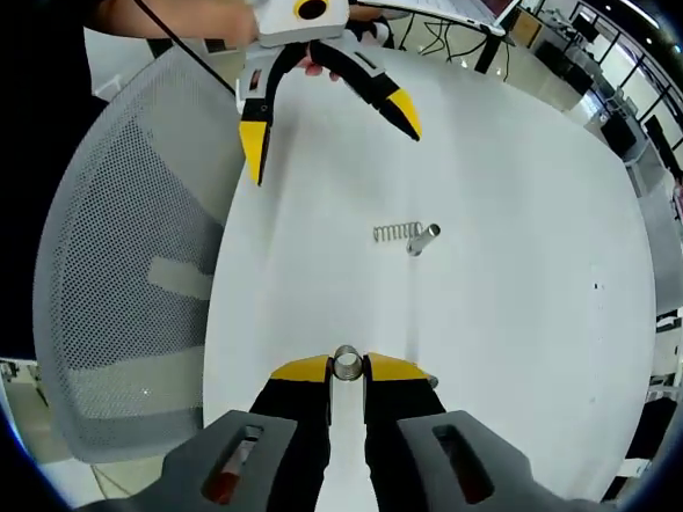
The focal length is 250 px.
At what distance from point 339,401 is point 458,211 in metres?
0.250

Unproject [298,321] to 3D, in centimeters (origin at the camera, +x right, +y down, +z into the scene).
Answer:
(-4.1, 6.3, 22.9)

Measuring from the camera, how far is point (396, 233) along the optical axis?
0.259 metres

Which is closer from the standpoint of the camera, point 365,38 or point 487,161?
point 487,161

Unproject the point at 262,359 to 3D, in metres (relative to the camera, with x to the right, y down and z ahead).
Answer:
(-0.077, 0.102, 0.216)

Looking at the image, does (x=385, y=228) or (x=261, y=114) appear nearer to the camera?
(x=261, y=114)

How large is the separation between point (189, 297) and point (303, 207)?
6.52 inches

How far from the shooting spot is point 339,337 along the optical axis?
22.7 centimetres

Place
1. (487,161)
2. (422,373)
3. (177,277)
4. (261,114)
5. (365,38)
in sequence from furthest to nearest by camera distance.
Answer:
(365,38)
(487,161)
(177,277)
(261,114)
(422,373)

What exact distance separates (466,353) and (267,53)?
13.55 inches

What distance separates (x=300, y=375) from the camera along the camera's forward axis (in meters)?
0.088

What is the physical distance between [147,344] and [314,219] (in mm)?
228

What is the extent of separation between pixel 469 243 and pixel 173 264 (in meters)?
0.331

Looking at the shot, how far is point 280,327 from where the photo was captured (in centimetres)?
22.7

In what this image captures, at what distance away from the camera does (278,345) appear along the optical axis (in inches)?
8.71

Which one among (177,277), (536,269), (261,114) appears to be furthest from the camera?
(536,269)

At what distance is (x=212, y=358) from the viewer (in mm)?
212

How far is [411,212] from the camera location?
26.7cm

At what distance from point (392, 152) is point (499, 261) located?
19.2 centimetres

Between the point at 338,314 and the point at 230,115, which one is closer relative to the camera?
the point at 338,314

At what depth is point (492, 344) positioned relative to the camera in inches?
8.94

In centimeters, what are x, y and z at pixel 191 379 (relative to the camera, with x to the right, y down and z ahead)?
(-17.4, 14.6, 22.2)

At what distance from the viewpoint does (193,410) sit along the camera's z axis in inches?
8.15
